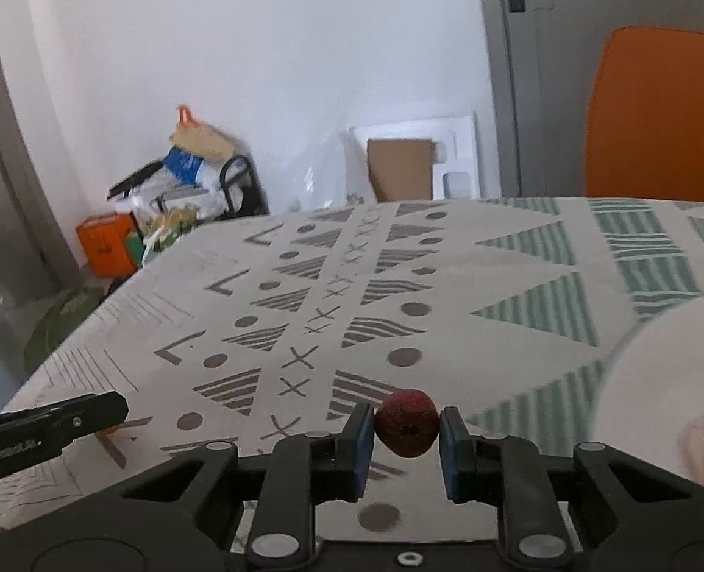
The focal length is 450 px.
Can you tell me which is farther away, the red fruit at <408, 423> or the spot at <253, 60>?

The spot at <253, 60>

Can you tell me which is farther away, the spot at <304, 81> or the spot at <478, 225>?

The spot at <304, 81>

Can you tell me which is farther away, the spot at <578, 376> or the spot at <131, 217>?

The spot at <131, 217>

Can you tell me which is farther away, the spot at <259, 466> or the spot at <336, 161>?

The spot at <336, 161>

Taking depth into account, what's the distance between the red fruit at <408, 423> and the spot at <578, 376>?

5.3 in

